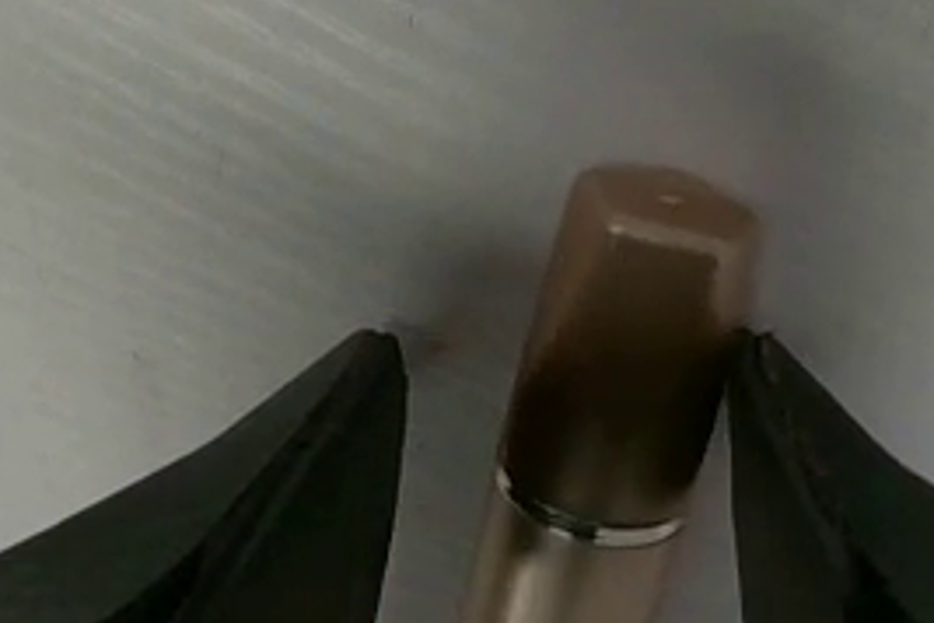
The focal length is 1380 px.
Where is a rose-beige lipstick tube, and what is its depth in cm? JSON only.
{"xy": [645, 285], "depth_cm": 13.5}
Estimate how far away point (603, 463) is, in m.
0.142
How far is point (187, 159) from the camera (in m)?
0.145
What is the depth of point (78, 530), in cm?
9.2
